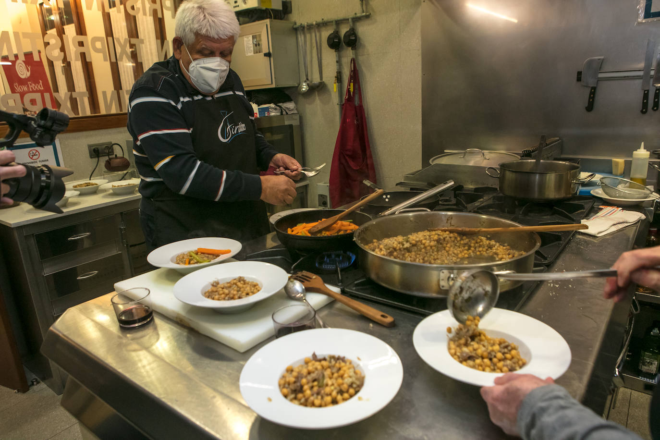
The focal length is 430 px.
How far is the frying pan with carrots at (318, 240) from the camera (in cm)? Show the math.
Endpoints: (270, 220), (371, 220)
True size: about 31.1 cm
Size in pixels = 371 - 270 = 101 px
Depth = focal length * true size / size in pixels = 430 * 31.1 / 101 = 132.4 cm
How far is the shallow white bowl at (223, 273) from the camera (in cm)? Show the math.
Endpoints: (175, 296), (289, 275)
True size: about 32.1 cm
Size in pixels = sqrt((289 - 175)^2 + (296 - 275)^2) = 116 px
Depth = focal length * true size / size in pixels = 430 * 32.1 / 116 = 119.0 cm
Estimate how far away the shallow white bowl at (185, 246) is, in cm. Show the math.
Endpoints: (152, 265), (239, 242)
True size: about 30.8 cm
Size in pixels = sqrt((239 - 152)^2 + (265 - 242)^2) = 90 px
Depth = focal length * true size / size in pixels = 430 * 30.8 / 90 = 147.2 cm
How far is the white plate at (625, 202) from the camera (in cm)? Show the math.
Endpoints: (590, 192), (659, 197)
True size: about 32.1 cm
Size in pixels = sqrt((659 - 590)^2 + (197 - 192)^2) = 69 px
Depth = focal length * true size / size in pixels = 430 * 32.1 / 69 = 200.0 cm
